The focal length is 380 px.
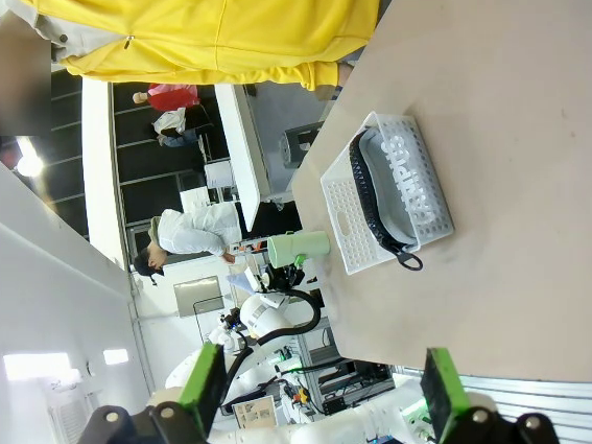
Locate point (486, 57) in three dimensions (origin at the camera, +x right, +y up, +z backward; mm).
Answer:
(225, 198, -387)

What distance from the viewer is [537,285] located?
377mm

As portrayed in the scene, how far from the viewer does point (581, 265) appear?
12.30 inches

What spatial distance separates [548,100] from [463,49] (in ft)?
0.478

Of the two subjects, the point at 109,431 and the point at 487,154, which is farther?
the point at 487,154

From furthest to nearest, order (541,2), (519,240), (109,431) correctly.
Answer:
1. (519,240)
2. (541,2)
3. (109,431)

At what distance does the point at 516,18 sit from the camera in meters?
0.326

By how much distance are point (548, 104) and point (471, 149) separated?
0.139 m

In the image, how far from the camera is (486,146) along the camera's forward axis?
0.425m

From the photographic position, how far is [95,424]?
0.285ft

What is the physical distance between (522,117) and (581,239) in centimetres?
14.7

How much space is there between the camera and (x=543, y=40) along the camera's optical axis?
302 mm

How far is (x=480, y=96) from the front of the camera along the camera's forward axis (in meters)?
0.411

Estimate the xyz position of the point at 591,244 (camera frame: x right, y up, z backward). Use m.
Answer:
(0.292, -0.018, -0.296)

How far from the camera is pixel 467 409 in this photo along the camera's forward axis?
9.6cm

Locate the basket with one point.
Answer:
(346, 222)

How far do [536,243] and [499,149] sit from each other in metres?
0.118

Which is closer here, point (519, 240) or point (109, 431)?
point (109, 431)
